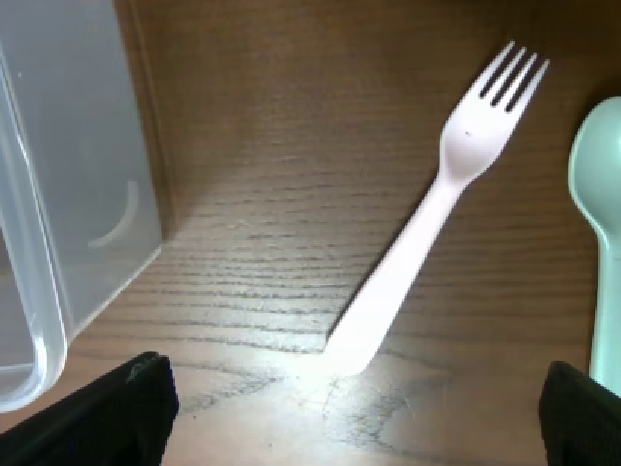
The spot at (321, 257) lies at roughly 22.4 centimetres from the camera.
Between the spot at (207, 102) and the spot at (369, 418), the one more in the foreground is the spot at (207, 102).
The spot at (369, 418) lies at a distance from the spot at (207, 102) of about 16.7 centimetres.
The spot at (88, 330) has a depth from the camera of 25.0 centimetres.
